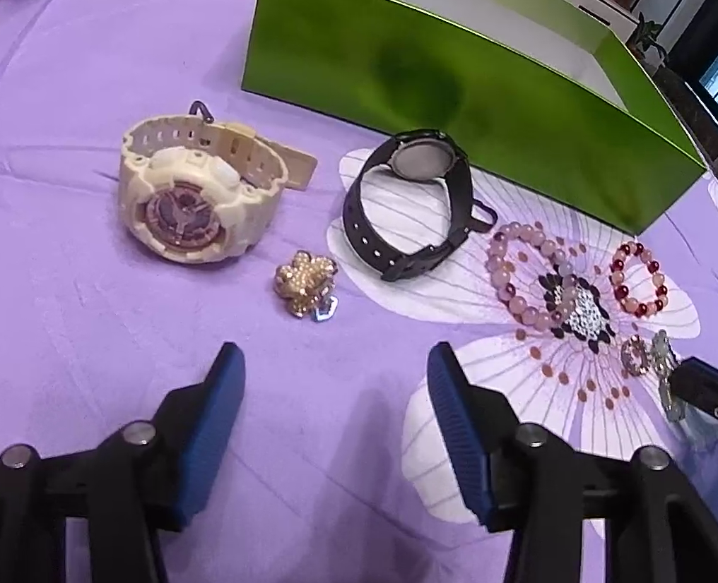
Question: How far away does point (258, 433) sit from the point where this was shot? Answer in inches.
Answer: 5.1

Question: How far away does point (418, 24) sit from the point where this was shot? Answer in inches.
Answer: 6.4

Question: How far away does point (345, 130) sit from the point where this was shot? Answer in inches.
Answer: 8.3

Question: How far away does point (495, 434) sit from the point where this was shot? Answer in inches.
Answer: 3.3

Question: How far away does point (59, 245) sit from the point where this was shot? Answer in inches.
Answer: 5.2

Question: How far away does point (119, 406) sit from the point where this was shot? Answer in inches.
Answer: 4.6

